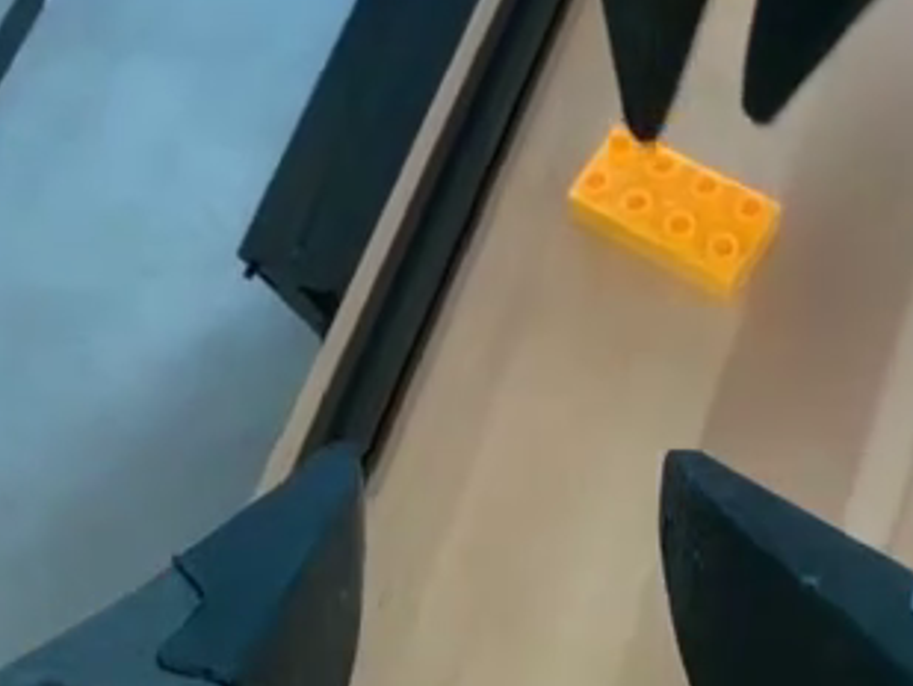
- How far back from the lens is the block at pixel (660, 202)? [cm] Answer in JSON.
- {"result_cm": 33.4}
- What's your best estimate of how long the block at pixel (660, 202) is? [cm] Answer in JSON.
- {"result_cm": 6.8}
